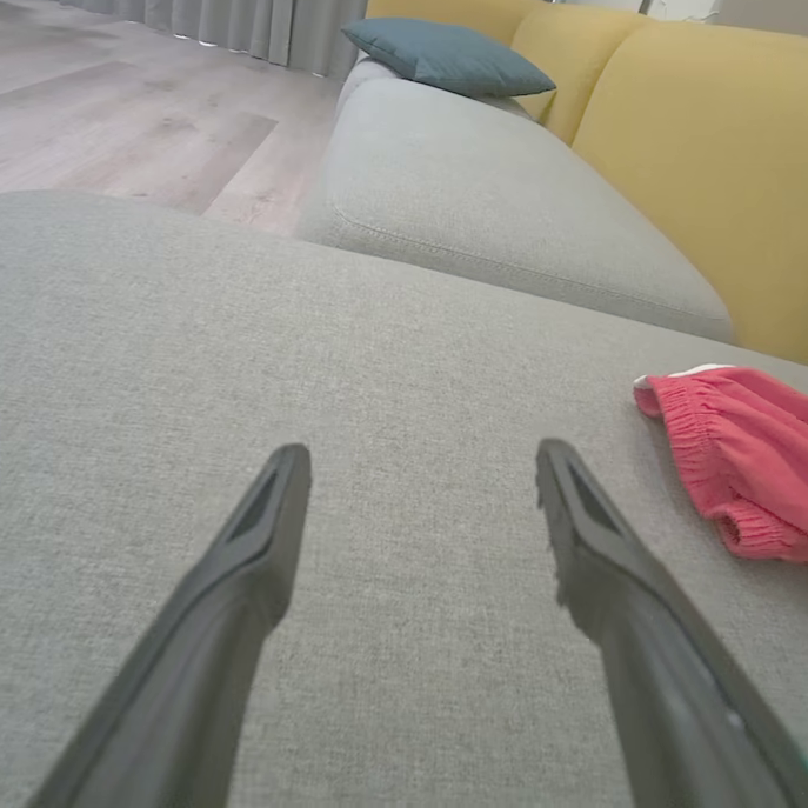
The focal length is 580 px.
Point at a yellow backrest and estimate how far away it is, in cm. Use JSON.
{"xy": [785, 137], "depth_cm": 77.1}
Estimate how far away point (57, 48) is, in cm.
221.6
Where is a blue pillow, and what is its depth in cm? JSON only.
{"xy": [443, 54], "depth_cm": 152.7}
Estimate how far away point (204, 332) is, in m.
0.297
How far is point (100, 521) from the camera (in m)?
0.198
